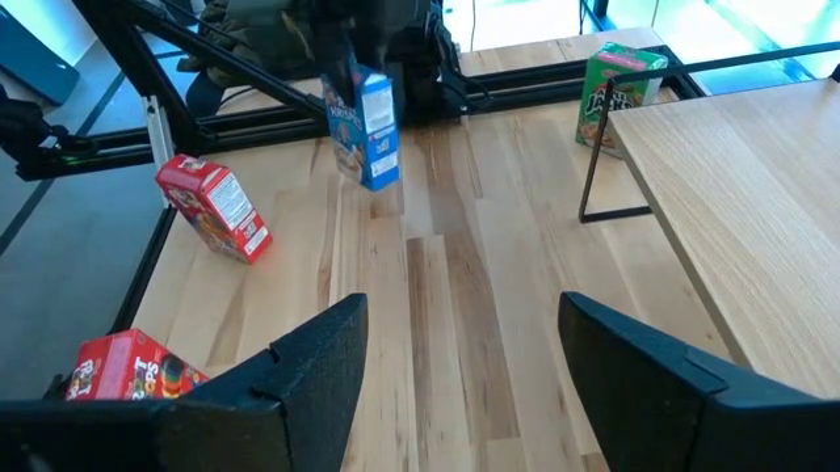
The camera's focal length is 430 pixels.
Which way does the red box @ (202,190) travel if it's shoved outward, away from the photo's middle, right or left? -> Left
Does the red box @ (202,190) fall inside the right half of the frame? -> No
